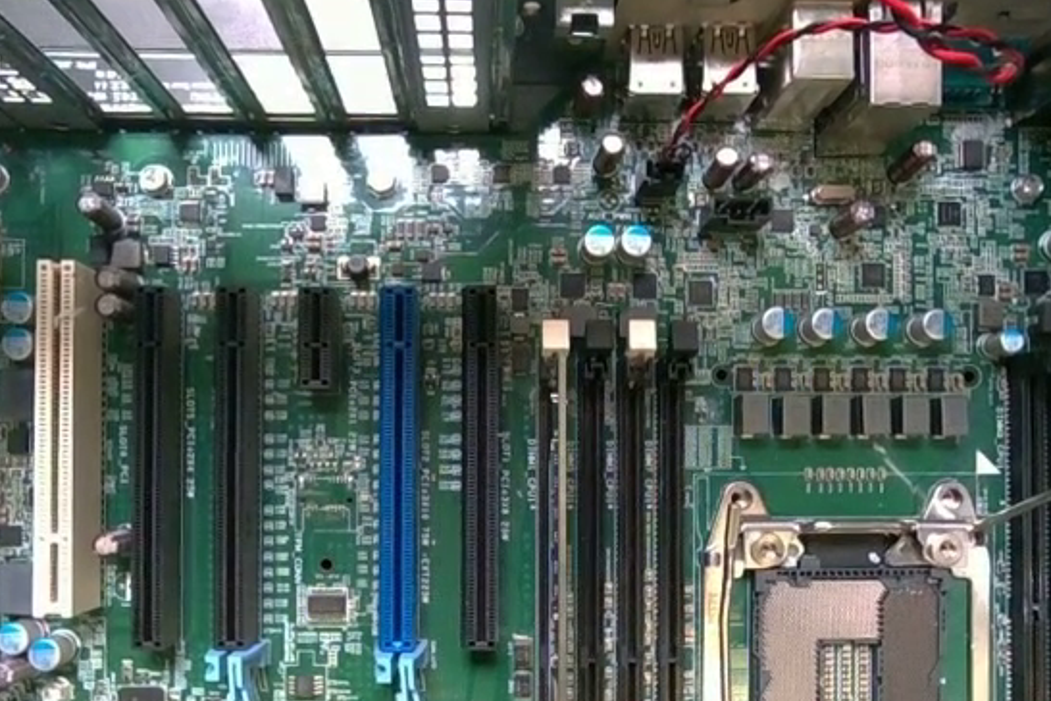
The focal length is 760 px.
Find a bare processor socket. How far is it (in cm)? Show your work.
Location: (845, 665)
Edge pixels: (700, 665), (991, 663)
Size in pixels = sqrt((991 - 700)**2 + (665 - 663)**2) = 291 px
Physical size ~ 7.8 cm
Distance = focal length * physical size / size in pixels = 760 * 7.8 / 291 = 20.4 cm
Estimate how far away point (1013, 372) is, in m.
0.20
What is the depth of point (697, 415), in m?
0.20
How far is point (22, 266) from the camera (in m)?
0.19
